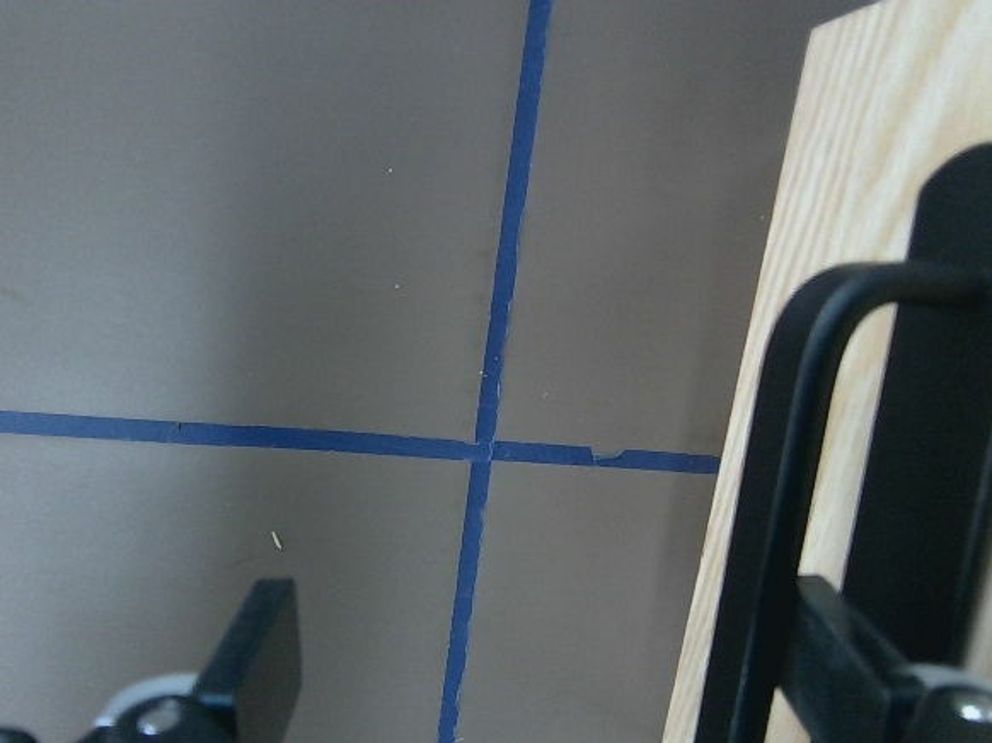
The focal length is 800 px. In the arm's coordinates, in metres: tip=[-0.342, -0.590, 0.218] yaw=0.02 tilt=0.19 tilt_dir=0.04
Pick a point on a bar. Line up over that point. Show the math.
Bar: pixel (781, 513)
Where the gripper would land: (424, 400)
Error right in the image ≈ 0.034 m
Error up in the image ≈ 0.026 m (measured in the arm's xy plane; from this camera angle, the point appears below the landing spot)
Image right, in the arm's axes = (cos(yaw), sin(yaw)) = (cos(0.02), sin(0.02)) = (1.000, 0.020)
Image up, in the arm's axes = (-sin(yaw), cos(yaw)) = (-0.020, 1.000)
Move = error right * image right + error up * image up = 0.034 * (1.000, 0.020) + 0.026 * (-0.020, 1.000) = (0.033, 0.027) m
Goal = tip + move = (-0.342, -0.590) + (0.033, 0.027) = (-0.309, -0.563) m
Distance to move = sqrt(0.033^2 + 0.027^2) = 0.043 m
Lined up to begin with (within 0.02 m)? 0.043 >= 0.02, so no
